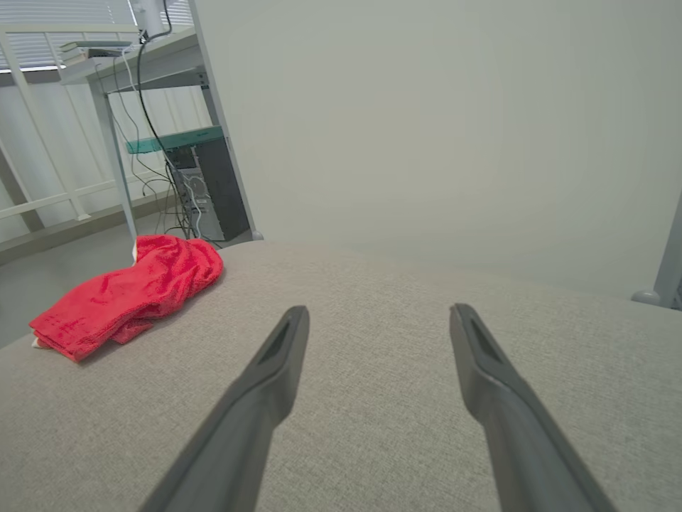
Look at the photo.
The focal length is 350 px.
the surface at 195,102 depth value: 2.708 metres.
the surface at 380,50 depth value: 0.641 metres.
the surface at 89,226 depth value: 2.375 metres.
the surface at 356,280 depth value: 0.406 metres.
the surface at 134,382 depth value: 0.296 metres.
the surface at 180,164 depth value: 1.723 metres.
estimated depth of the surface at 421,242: 0.742 metres.
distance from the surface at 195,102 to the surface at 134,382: 2.832 metres.
